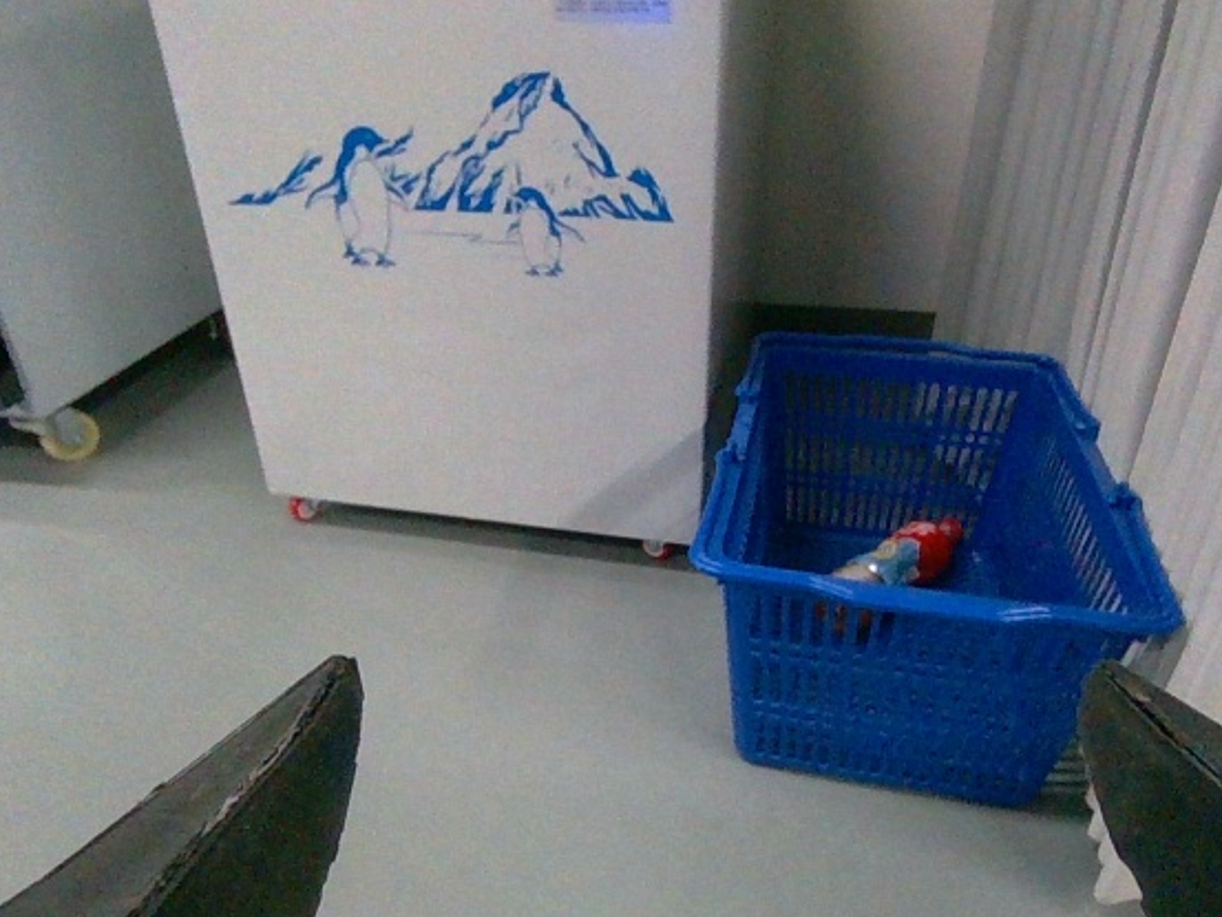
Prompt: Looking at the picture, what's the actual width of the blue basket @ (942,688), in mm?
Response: 323 mm

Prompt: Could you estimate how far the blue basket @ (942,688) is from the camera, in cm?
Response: 66.8 cm

